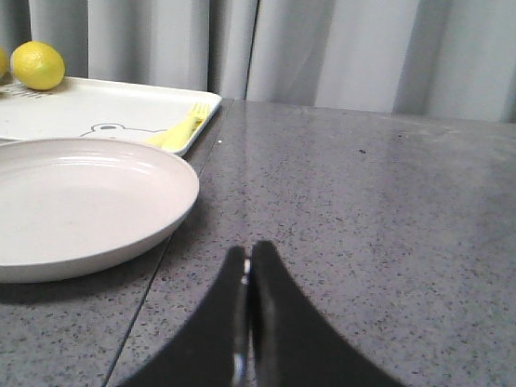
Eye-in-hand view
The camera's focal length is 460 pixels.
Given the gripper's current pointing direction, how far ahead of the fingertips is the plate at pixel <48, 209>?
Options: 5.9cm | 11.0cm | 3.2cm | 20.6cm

20.6cm

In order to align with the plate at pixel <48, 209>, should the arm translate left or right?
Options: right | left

left

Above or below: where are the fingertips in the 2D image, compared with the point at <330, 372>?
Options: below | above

above

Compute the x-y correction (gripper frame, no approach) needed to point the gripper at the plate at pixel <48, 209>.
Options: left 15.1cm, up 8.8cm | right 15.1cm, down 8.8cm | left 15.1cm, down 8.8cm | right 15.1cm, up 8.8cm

left 15.1cm, down 8.8cm

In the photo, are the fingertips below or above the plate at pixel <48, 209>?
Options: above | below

below

